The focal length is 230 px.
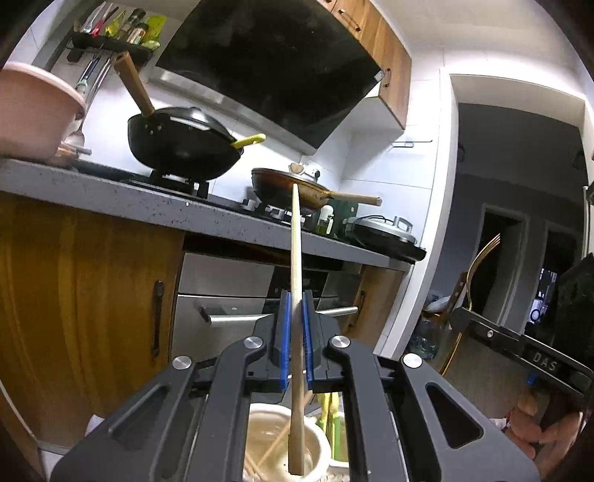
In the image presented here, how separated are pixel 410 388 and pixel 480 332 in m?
0.12

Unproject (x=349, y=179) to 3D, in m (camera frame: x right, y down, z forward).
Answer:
(0.348, -0.404, 1.385)

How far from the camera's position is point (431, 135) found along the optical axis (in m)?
1.00

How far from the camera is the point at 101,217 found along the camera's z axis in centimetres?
24.1

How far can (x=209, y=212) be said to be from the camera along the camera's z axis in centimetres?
33.5

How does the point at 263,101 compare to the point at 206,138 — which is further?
the point at 263,101

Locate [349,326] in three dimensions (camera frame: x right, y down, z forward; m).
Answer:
(0.205, 0.309, 0.797)

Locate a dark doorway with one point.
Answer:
(501, 259)

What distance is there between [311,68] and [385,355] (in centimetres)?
143.7

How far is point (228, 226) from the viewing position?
36.2 centimetres

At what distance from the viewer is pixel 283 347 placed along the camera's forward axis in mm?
80

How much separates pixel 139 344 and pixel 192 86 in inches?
34.30

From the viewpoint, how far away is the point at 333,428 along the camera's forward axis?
7.14 inches

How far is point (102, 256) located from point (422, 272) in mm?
1177

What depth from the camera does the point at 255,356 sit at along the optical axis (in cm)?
7.5

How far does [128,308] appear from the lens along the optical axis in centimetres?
29.5

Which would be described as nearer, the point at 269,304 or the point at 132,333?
the point at 132,333

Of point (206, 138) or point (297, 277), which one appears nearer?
point (297, 277)
